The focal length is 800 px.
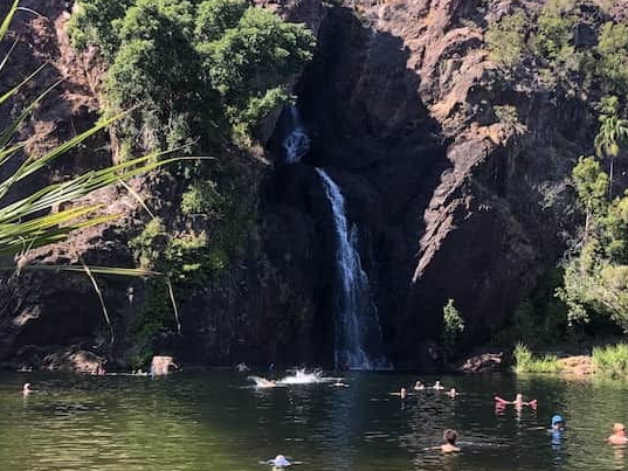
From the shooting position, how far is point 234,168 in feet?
158

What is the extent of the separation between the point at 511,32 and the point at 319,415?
4259 centimetres

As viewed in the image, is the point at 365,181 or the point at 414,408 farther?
the point at 365,181

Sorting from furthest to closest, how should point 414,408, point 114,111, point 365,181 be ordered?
1. point 365,181
2. point 114,111
3. point 414,408

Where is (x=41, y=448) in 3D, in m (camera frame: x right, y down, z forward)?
(-6.01, 4.73, 18.35)

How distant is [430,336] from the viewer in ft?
163

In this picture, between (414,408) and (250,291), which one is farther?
(250,291)

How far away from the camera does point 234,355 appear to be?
45746 mm

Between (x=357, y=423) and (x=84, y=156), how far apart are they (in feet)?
97.8

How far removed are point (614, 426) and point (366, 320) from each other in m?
29.1

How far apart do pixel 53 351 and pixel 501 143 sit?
1169 inches

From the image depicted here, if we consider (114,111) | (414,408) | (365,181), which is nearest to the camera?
(414,408)

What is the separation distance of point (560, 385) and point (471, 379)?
18.3 ft

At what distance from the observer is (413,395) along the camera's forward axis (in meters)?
31.9

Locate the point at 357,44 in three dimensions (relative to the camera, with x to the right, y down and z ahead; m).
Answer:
(3.26, -14.07, 59.38)

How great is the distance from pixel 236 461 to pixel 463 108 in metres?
40.3

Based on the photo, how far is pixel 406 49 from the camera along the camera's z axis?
2307 inches

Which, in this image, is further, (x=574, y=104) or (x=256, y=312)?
(x=574, y=104)

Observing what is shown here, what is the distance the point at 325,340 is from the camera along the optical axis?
162 ft

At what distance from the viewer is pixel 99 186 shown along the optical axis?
15.3 ft

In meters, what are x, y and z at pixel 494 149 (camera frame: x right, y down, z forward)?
(11.69, -5.62, 51.21)

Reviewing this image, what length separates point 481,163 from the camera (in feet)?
165

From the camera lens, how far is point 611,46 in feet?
206
